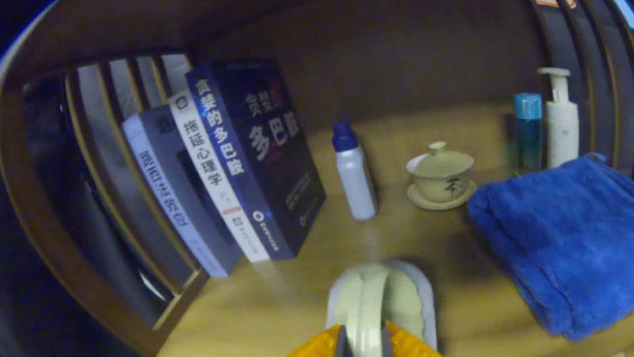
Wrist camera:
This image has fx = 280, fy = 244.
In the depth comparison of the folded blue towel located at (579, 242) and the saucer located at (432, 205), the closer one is the folded blue towel.
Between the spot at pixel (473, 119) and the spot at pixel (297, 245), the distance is thirty-two centimetres.
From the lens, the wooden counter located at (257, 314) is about twenty-four centimetres away.
